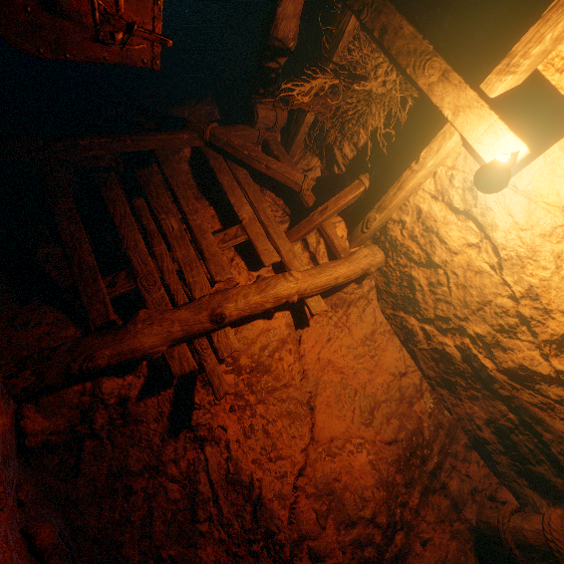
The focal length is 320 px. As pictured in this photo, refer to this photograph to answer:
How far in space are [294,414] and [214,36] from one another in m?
7.02

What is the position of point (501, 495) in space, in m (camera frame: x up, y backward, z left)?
(-2.73, -4.03, -2.80)

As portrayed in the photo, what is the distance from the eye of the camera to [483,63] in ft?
9.41

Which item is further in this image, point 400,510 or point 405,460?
point 405,460

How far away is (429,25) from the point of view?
3.36m

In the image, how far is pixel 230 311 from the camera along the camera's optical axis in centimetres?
325

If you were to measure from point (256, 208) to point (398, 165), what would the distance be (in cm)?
187

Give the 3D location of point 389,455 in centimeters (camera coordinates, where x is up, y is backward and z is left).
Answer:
(-214, -387, -131)

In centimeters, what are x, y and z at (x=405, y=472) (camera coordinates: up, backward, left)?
(-232, -382, -149)

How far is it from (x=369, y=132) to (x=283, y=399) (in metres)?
3.42

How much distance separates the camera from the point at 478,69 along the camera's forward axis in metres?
2.91

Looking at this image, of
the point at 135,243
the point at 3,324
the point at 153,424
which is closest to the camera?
the point at 3,324

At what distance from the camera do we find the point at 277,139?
5.11m

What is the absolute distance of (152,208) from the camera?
3878mm

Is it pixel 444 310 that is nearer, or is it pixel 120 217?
pixel 120 217

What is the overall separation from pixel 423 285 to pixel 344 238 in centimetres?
122

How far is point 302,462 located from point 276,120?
4620mm

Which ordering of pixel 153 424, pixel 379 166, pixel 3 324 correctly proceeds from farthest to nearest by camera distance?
pixel 379 166
pixel 153 424
pixel 3 324

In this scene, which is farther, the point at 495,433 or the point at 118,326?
the point at 495,433

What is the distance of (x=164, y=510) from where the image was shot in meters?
2.95

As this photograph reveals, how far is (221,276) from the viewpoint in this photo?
12.3ft

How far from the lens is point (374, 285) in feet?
16.0

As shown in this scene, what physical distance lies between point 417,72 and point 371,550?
480cm
